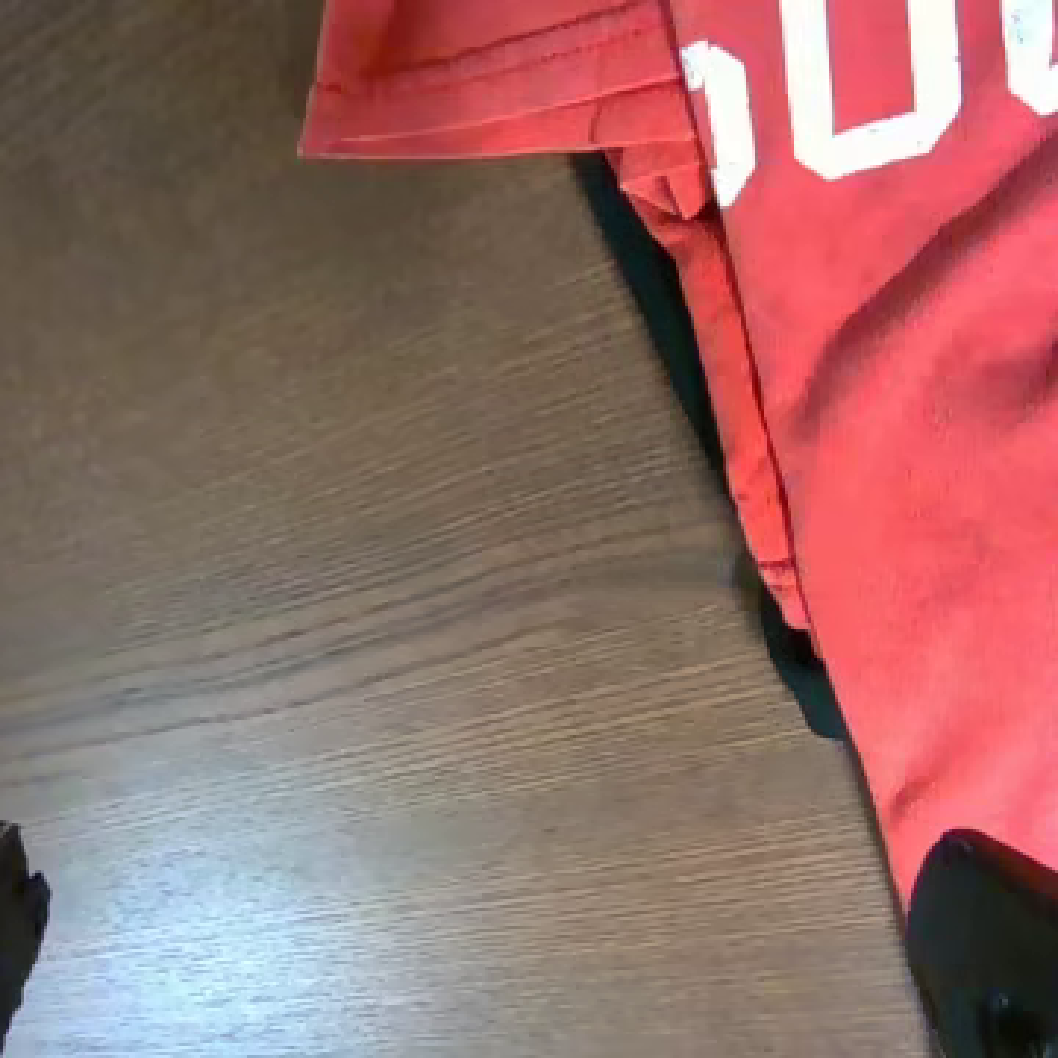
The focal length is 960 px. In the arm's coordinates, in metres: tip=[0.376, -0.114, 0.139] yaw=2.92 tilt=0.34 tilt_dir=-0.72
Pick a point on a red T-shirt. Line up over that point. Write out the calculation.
Red T-shirt: pixel (1041, 230)
Where the gripper would land: (657, 517)
Gap right in the image ≈ 0.066 m
Gap up in the image ≈ 0.066 m
Image right, in the arm's axes = (cos(yaw), sin(yaw)) = (cos(2.92), sin(2.92)) = (-0.976, 0.220)
Image up, in the arm's axes = (-sin(yaw), cos(yaw)) = (-0.220, -0.976)
Move = gap right · image right + gap up · image up = 0.066 · (-0.976, 0.220) + 0.066 · (-0.220, -0.976) = (-0.079, -0.050) m
Goal = tip + move = (0.376, -0.114) + (-0.079, -0.050) = (0.297, -0.164) m
Distance to move = √((-0.079)² + (-0.050)²) = 0.093 m
Lined up already (within 0.02 m)? 0.093 ≥ 0.02, so no
